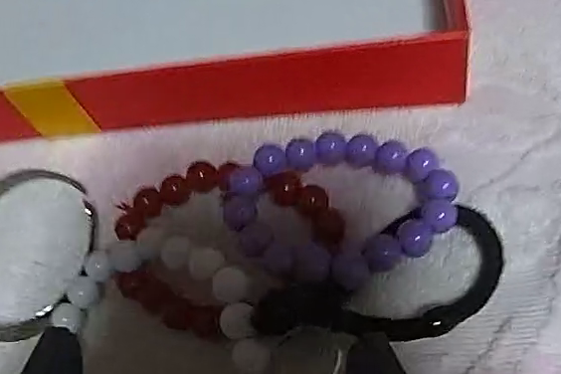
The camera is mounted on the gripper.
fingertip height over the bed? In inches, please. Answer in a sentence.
The tips are 1.2 inches up.
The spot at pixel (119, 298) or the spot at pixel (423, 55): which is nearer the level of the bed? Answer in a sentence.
The spot at pixel (119, 298) is lower.
